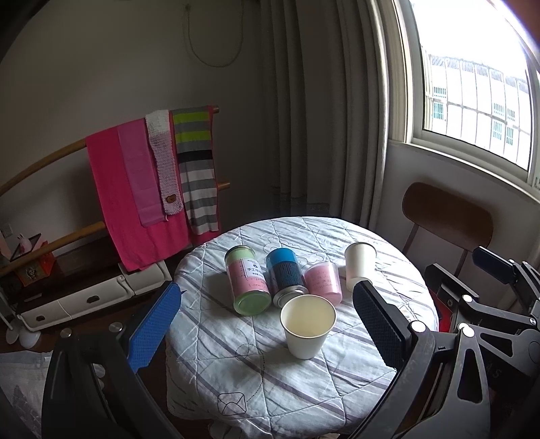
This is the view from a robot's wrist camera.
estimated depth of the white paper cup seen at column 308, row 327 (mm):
285
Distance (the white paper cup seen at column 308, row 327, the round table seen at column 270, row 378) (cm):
9.9
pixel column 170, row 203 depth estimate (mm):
1046
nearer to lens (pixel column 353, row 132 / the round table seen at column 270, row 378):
round table seen at column 270, row 378
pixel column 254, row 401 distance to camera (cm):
20.7
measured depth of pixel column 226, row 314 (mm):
349
